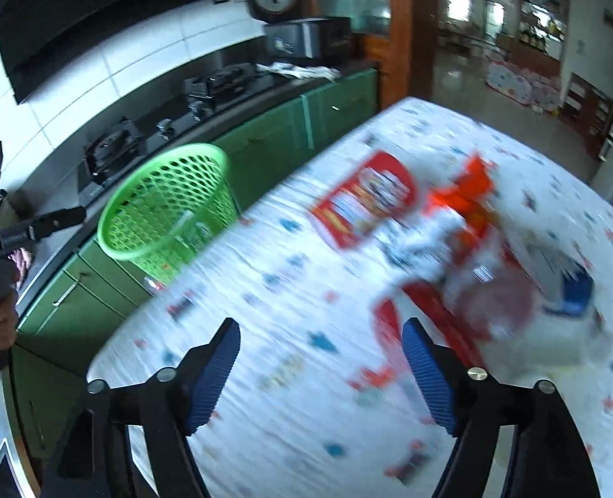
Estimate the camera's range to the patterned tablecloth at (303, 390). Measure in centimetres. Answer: around 20.9 centimetres
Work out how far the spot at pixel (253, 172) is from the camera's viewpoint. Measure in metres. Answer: around 0.765 metres
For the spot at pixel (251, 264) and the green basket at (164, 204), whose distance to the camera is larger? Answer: the green basket at (164, 204)
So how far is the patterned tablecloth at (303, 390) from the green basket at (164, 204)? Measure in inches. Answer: around 19.6 inches
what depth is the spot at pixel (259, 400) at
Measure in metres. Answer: around 0.208 metres
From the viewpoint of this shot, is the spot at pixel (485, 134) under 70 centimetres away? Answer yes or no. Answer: yes
